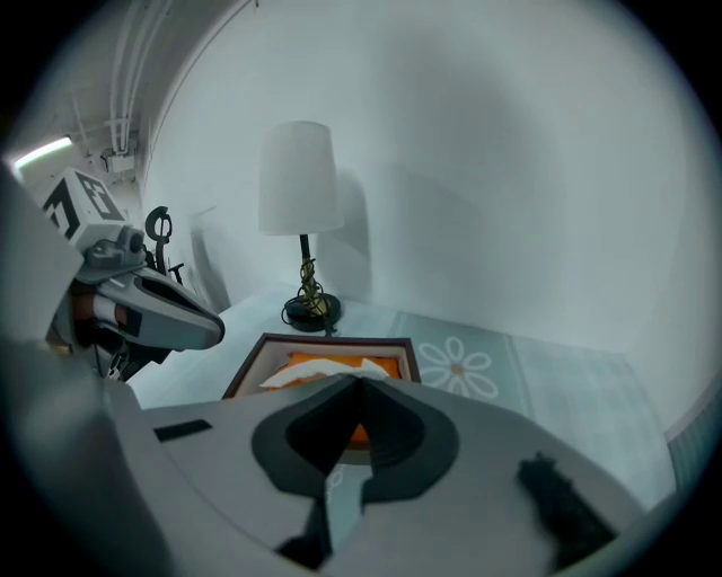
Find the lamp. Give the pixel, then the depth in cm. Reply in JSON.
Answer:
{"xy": [299, 179], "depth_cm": 21.6}

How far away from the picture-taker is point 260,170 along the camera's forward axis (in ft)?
0.75

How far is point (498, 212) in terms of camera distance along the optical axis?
250 millimetres

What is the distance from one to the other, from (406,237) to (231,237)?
27.92 inches

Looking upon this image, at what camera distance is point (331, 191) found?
249 mm

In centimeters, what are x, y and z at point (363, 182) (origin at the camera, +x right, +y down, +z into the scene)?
(0.4, -22.3, 32.8)

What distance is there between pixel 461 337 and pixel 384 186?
1.178 feet

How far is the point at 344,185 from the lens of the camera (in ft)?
1.14

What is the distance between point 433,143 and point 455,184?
8.7 cm

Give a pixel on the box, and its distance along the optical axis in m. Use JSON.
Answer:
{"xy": [327, 339], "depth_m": 0.211}

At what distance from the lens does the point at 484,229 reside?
10.79 inches

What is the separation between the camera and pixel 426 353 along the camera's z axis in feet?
0.99

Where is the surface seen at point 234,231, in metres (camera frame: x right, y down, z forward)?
(-0.522, -0.227, 0.585)

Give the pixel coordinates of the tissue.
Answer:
(313, 371)

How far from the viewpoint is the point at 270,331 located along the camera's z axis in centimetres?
34.9

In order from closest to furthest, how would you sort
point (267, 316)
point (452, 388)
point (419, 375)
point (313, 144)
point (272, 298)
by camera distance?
1. point (419, 375)
2. point (313, 144)
3. point (452, 388)
4. point (267, 316)
5. point (272, 298)

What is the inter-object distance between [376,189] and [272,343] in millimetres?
338

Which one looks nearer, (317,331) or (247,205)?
(317,331)

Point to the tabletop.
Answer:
[542, 373]

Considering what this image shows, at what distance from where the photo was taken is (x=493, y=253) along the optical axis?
282 mm

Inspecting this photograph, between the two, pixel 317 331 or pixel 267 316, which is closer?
pixel 317 331
